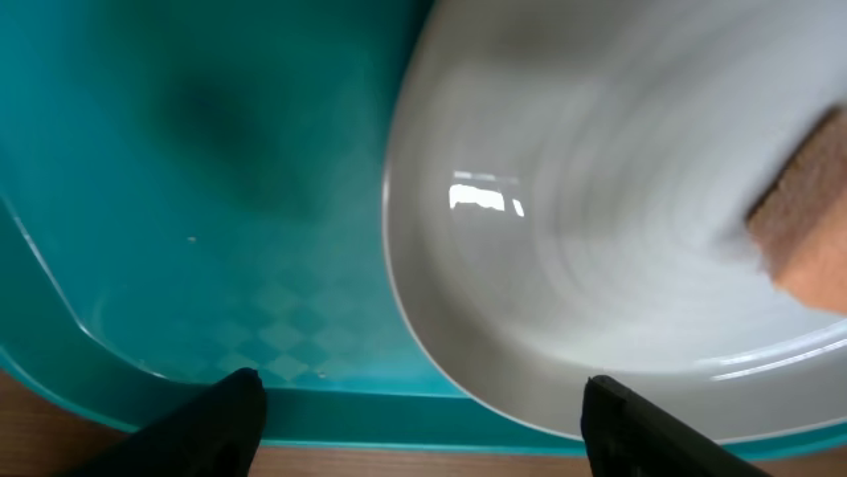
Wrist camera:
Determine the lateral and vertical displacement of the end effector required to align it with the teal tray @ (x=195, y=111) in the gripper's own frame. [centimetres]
left by 5.2; up by 5.5
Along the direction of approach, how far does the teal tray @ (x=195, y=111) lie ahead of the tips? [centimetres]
3.0
